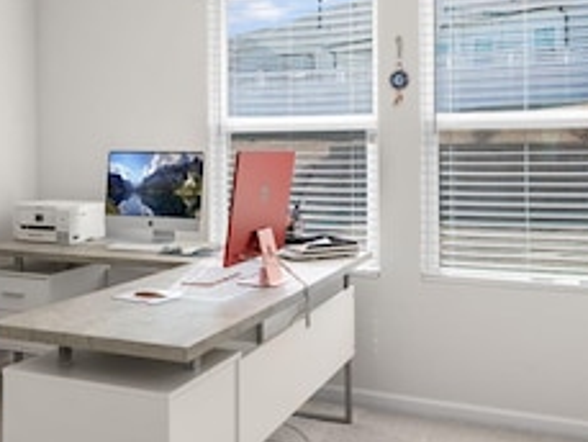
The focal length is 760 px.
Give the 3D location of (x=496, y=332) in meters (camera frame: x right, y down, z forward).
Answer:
(0.88, 0.48, 3.53)

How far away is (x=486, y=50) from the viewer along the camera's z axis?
3485mm

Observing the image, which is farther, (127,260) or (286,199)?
(127,260)

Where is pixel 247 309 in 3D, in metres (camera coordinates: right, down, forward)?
(-0.14, 0.25, 2.22)

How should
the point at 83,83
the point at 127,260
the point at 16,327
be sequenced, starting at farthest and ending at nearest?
the point at 83,83 > the point at 127,260 > the point at 16,327

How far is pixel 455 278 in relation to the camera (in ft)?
11.7

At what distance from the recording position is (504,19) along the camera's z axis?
344cm

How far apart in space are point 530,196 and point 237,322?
1.90 metres

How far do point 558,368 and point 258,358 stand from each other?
5.48 feet

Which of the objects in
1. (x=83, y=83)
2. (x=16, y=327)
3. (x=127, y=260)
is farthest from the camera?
(x=83, y=83)

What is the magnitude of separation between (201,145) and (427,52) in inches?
49.0

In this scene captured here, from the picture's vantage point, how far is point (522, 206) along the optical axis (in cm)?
352

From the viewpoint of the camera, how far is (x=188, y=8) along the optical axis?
3892 millimetres

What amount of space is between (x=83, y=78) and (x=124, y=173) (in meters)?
0.77

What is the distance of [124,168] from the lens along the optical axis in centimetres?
376

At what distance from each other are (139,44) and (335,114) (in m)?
1.16

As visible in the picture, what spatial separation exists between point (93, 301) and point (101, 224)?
5.34 ft

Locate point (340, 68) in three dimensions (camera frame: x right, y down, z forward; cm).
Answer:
(22, -77, 373)

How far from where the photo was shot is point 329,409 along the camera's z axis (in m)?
3.67

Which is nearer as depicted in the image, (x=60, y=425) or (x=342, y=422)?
(x=60, y=425)

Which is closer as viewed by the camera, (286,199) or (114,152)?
(286,199)

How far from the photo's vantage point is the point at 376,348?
12.2 feet

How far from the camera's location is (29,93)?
13.8ft
